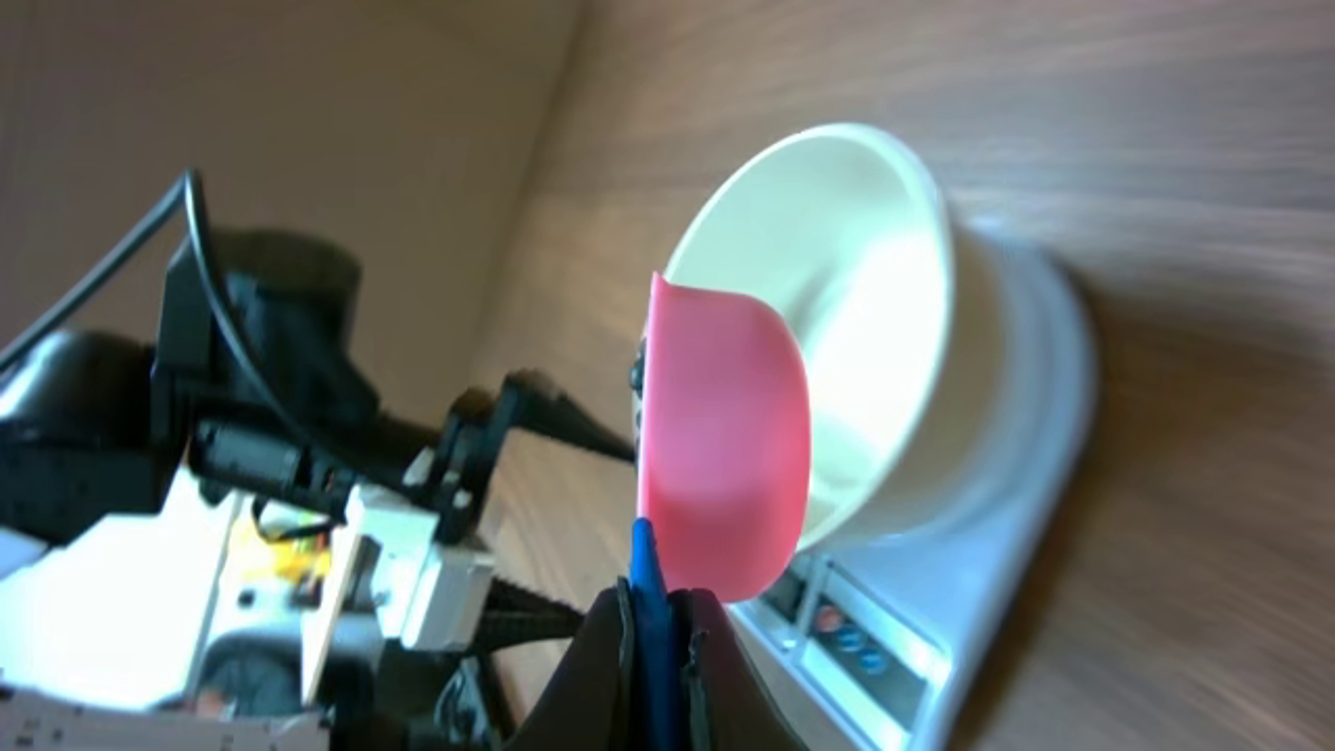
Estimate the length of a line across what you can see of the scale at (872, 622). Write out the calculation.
Real span ≈ 20.2 cm
Edge pixels: (820, 705), (1070, 291)
Span in pixels = √((1070 - 820)² + (705 - 291)²) = 484 px
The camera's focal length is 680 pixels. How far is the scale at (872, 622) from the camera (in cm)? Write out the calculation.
Depth = focal length × real span / span in pixels = 680 × 20.2 / 484 = 28.4 cm
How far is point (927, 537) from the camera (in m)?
0.26
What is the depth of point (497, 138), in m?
0.93
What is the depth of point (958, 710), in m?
0.26
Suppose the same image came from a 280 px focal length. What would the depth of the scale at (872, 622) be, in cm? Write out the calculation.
Depth = focal length × real span / span in pixels = 280 × 20.2 / 484 = 11.7 cm
